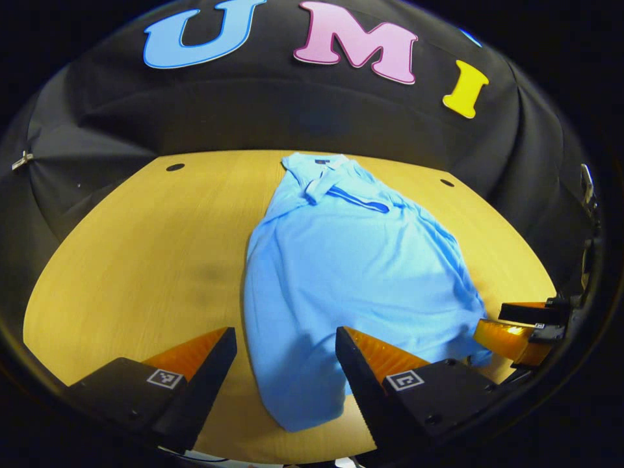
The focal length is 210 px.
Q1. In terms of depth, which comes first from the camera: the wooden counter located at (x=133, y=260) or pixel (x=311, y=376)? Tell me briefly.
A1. Looks like pixel (x=311, y=376).

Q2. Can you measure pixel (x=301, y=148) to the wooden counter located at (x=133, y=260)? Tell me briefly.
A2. It comes to 539 millimeters.

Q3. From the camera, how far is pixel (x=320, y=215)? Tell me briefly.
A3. Its depth is about 314 millimeters.

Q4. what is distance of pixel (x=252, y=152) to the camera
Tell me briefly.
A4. Its depth is about 547 millimeters.

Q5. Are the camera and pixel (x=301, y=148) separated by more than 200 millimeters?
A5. Yes.

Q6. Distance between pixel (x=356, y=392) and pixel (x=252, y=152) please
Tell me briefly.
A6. Just about 623 millimeters.

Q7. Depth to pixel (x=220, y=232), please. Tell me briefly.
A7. Its depth is about 268 millimeters.

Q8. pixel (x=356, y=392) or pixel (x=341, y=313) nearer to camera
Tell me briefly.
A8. Pixel (x=356, y=392) is nearer.

